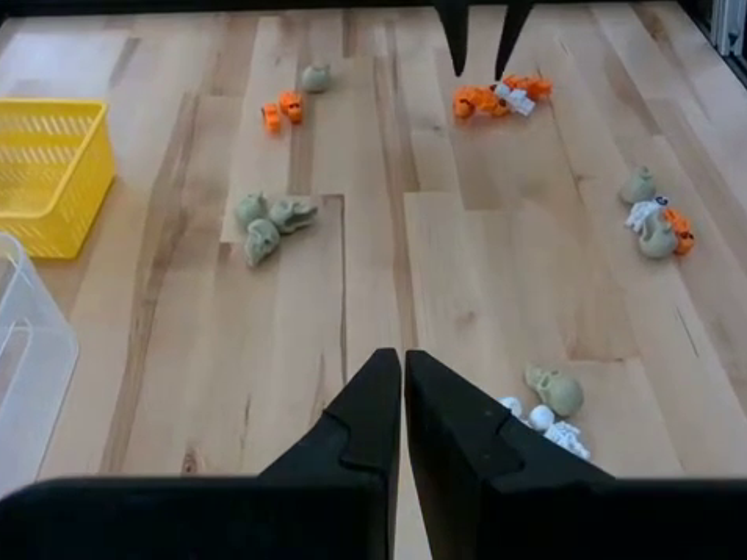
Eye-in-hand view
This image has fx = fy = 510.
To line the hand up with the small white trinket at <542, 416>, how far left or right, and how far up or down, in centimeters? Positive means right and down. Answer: 8.8, 10.3
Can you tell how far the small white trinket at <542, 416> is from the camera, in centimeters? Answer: 26.8
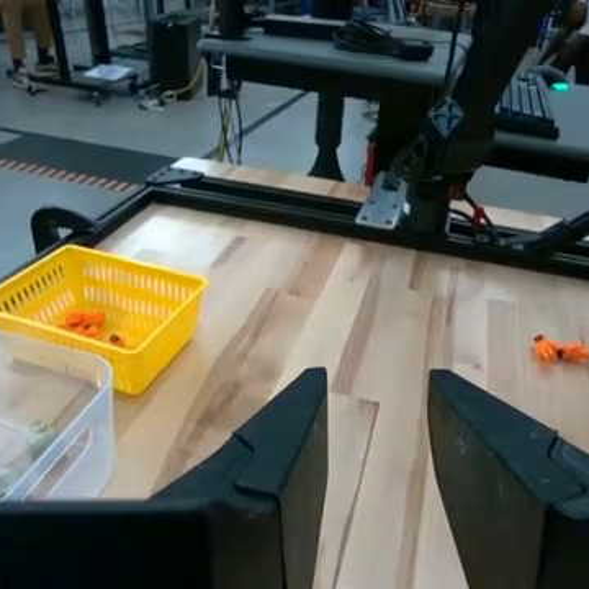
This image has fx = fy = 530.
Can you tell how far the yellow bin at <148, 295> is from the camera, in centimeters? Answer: 48.4
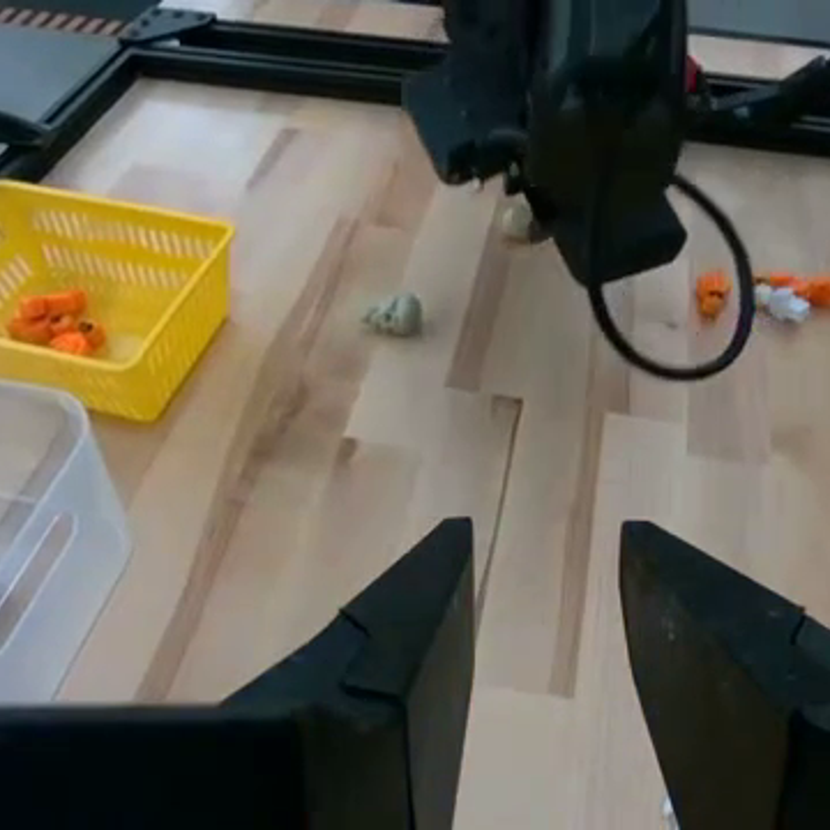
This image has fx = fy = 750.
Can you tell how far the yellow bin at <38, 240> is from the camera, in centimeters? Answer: 43.9
